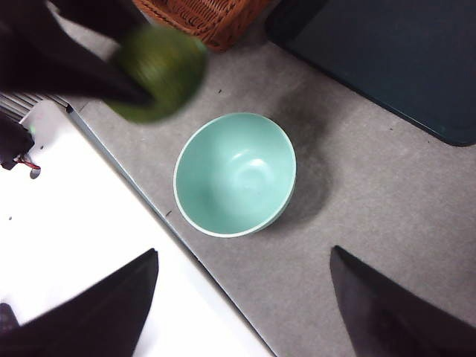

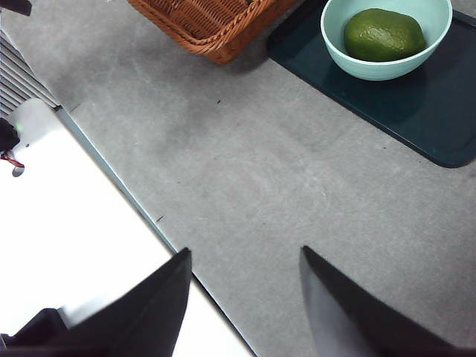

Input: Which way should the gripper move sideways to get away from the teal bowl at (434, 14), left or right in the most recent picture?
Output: left
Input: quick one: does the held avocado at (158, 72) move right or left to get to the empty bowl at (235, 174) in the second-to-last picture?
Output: right
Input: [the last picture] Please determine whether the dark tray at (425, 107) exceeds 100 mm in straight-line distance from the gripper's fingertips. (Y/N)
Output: Y
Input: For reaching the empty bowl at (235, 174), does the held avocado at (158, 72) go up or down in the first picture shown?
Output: down
